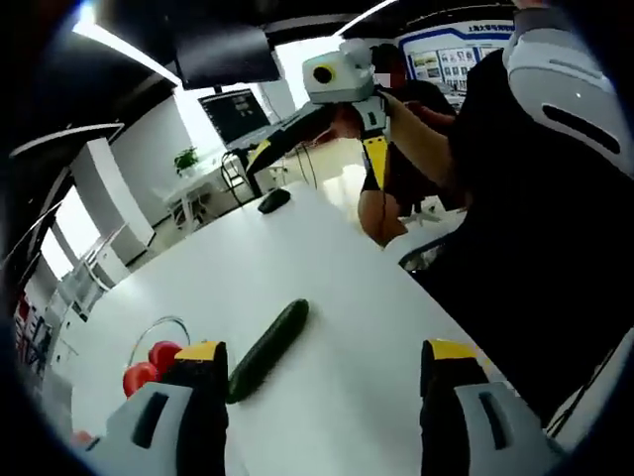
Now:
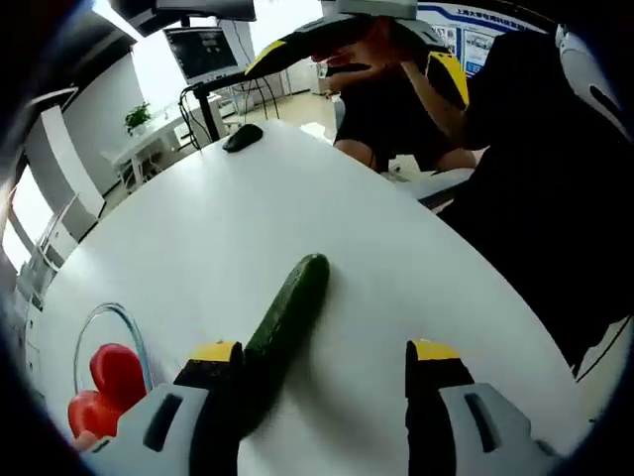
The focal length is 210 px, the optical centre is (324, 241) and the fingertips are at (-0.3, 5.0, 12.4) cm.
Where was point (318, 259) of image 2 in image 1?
[302, 302]
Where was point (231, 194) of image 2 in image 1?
[261, 249]
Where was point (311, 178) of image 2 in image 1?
[318, 240]
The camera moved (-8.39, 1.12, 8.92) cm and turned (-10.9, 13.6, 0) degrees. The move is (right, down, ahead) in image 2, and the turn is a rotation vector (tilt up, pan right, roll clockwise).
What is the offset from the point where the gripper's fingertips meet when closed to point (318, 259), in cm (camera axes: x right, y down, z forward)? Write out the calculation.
In image 1: (302, 302)
Lens distortion: small
Corrected for the turn = (302, 302) rotated by (10.9, -13.6, 0) degrees = (251, 262)
Shift in x = 251 − 318 = -67 px
Pixels from centre = 251 − 324 = -73 px
Depth = (focal length × move right − pixels from centre × move ahead) ÷ shift = (210 × (-8.39) − (-73) × 8.92) ÷ (-67) = (-1761.9 − (-651.16)) ÷ (-67) = -1110.74 ÷ (-67) = 16.6 cm
Right of the camera = (x − centre x) × depth ÷ focal length = (318 − 324) × 16.6 ÷ 210 = -0.5 cm
Down from the camera = (y − centre y) × depth ÷ focal length = (259 − 241) × 16.6 ÷ 210 = 1.4 cm
From the fingertips = (right, down, depth) − fingertips = (-0.5, 1.4, 16.6) − (-0.3, 5.0, 12.4) = (-0.2, -3.6, 4.2) cm
If I closed now, would that point be between the fingertips? no
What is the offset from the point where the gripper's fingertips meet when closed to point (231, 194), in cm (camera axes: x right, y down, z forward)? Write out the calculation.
In image 1: (261, 249)
Lens distortion: too large to triangulate
Depth by eye ≈ 27.7 cm
Right of the camera ≈ -13.4 cm
Down from the camera ≈ -6.7 cm
From the fingertips = (right, down, depth) − fingertips = (-13.4, -6.7, 27.7) − (-0.3, 5.0, 12.4) = (-13.1, -11.7, 15.3) cm
If I closed now, would that point be between the fingertips? no
